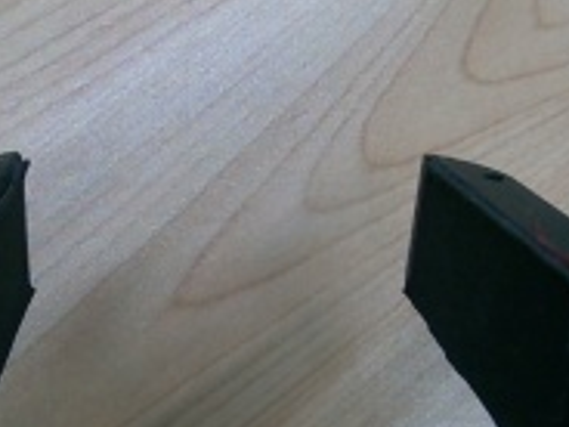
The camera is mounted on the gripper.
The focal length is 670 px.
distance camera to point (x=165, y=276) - 122 mm.
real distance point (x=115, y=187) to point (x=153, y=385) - 37 mm.
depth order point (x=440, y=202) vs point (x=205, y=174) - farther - Point (x=205, y=174).
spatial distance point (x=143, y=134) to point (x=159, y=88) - 11 mm.
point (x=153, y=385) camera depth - 116 mm.
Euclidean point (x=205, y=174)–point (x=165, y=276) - 21 mm.
